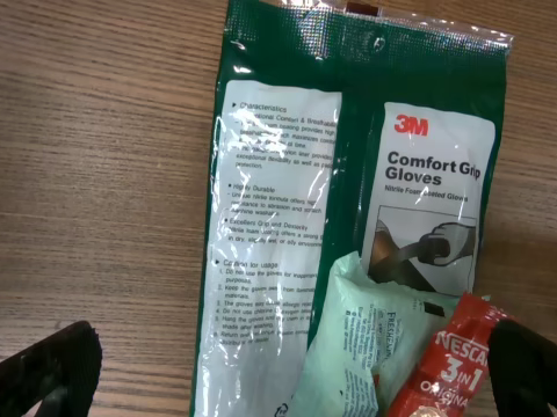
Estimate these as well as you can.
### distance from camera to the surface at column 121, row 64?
The depth is 17.1 centimeters.

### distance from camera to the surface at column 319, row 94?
The depth is 16.6 centimeters.

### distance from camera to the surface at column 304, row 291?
The depth is 17.1 centimeters.

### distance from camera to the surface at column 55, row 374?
The depth is 7.7 centimeters.

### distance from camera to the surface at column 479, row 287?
The depth is 19.3 centimeters.

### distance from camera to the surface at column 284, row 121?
The depth is 16.5 centimeters.

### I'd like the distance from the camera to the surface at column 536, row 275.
About 19.5 centimeters from the camera.

